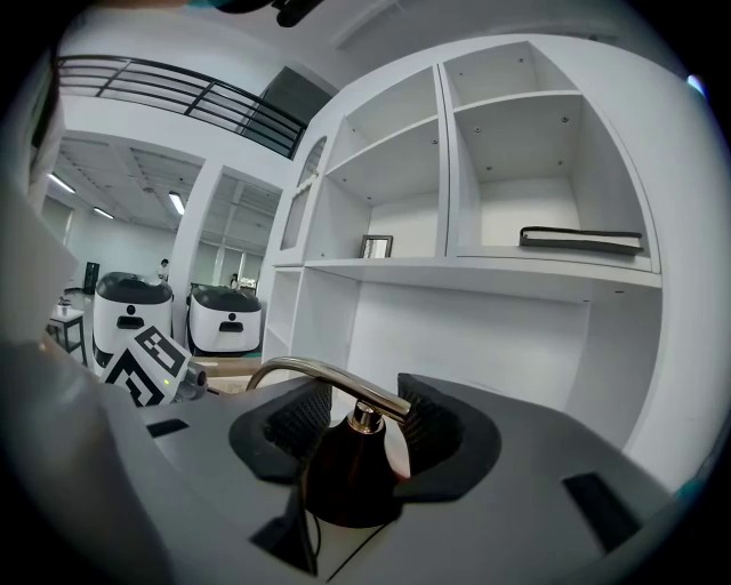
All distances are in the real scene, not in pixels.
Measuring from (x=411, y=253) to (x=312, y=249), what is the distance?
1.027 feet

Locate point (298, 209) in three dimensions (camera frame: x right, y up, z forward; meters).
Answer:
(-0.251, 0.306, 0.600)

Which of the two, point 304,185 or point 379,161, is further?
point 304,185

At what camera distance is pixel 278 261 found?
0.639 metres

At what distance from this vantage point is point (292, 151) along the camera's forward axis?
2.007m

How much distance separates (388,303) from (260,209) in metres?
3.282

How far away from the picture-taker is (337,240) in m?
0.578

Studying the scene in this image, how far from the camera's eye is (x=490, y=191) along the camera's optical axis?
374mm

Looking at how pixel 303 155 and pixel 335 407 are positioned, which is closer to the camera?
pixel 335 407

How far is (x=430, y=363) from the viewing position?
0.445m

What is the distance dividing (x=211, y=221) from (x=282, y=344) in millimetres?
4334

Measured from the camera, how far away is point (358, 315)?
663 mm

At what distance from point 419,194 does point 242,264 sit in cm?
614.4

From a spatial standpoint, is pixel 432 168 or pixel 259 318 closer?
pixel 432 168

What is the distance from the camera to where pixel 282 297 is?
0.711m

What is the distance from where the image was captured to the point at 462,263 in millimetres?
205

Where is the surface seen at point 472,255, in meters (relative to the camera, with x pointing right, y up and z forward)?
(0.137, 0.044, 0.197)
